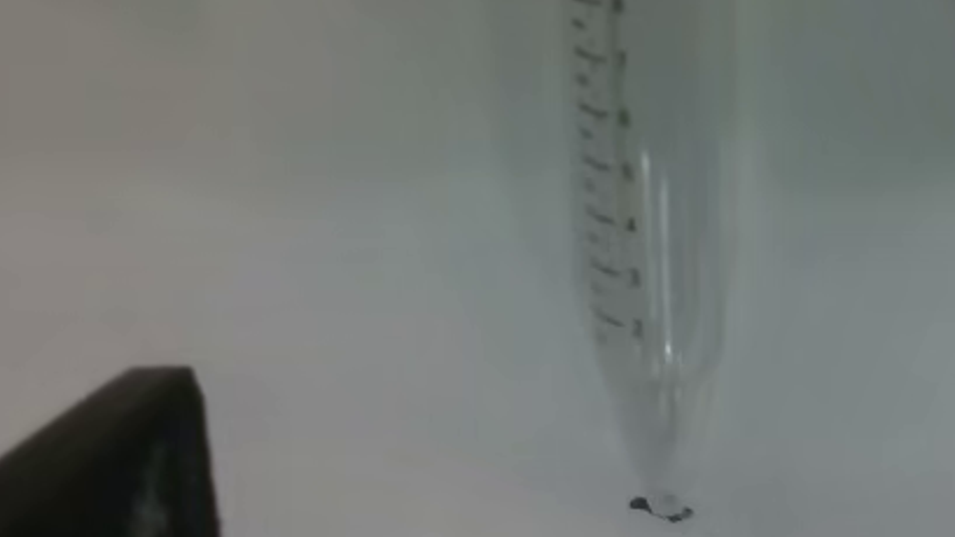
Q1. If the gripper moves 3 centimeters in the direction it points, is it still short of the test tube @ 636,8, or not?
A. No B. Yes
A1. B. Yes

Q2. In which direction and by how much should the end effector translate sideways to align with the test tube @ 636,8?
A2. 0.9 centimeters to the left

